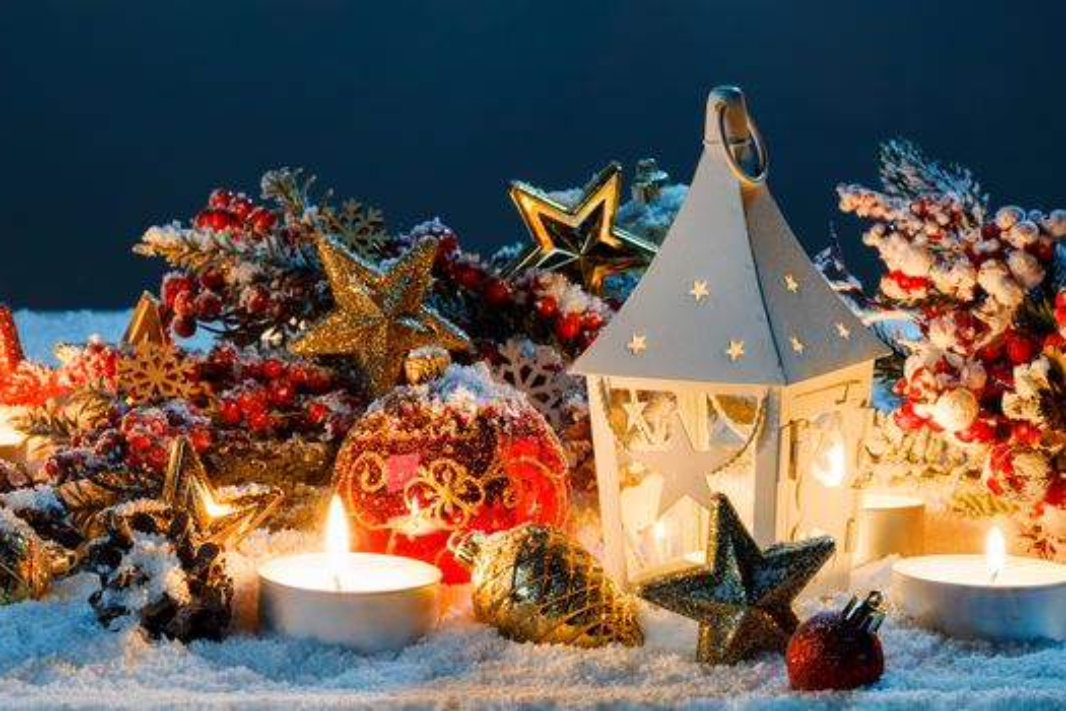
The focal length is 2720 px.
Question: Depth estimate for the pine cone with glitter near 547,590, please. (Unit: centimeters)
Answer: 58.4

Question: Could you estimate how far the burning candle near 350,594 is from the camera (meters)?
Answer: 0.584

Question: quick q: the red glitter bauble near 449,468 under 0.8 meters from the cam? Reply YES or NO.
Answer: YES

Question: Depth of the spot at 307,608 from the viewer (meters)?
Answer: 0.590

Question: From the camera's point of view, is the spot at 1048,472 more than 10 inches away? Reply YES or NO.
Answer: YES

